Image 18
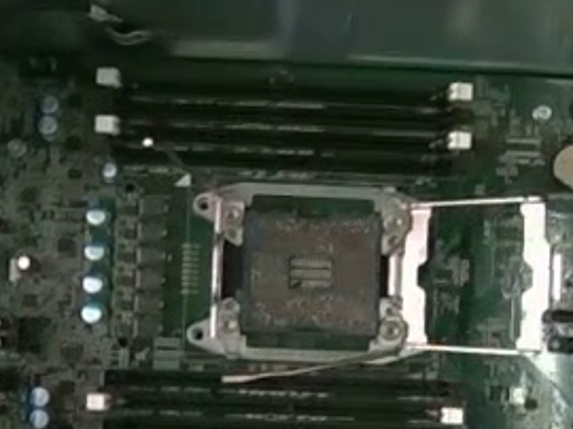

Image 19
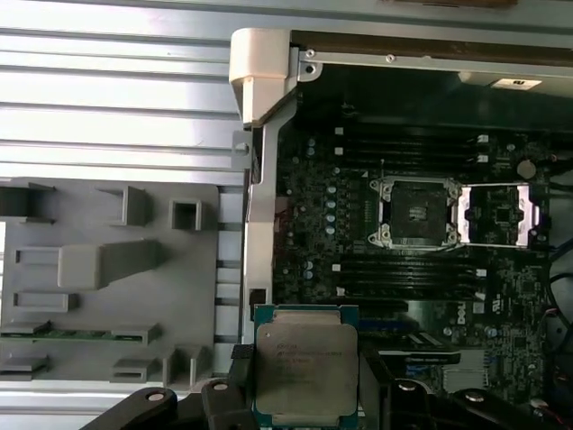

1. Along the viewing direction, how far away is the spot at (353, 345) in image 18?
About 36.0 cm
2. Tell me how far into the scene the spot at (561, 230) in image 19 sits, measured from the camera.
About 39.1 cm
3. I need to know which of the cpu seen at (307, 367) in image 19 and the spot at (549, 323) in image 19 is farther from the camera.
The spot at (549, 323) in image 19
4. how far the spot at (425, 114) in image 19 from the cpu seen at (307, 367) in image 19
About 28.1 cm
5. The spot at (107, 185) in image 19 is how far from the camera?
About 37.3 cm
